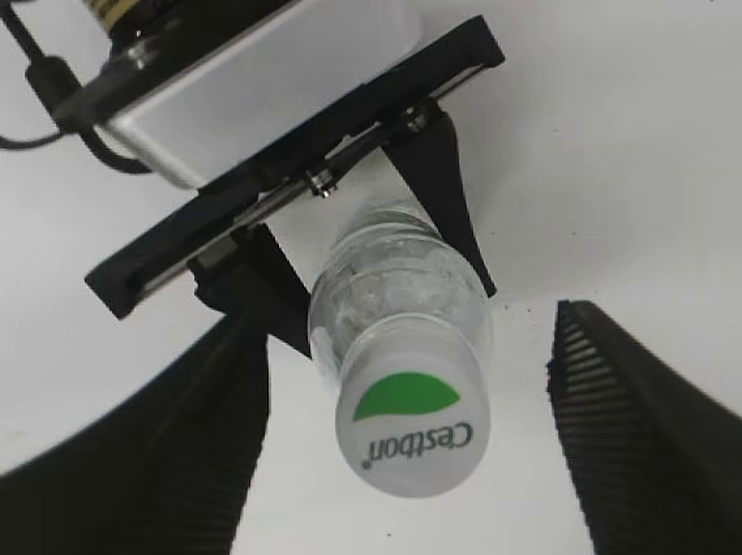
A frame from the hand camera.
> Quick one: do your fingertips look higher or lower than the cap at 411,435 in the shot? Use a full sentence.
The fingertips are higher in the shot.
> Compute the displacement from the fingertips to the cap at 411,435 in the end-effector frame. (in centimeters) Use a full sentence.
Measured from the fingertips in the gripper frame, the cap at 411,435 lies 0.1 cm to the left, 2.1 cm down and 0.1 cm forward.
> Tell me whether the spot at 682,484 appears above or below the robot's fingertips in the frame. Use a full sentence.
The spot at 682,484 appears below the robot's fingertips in the frame.
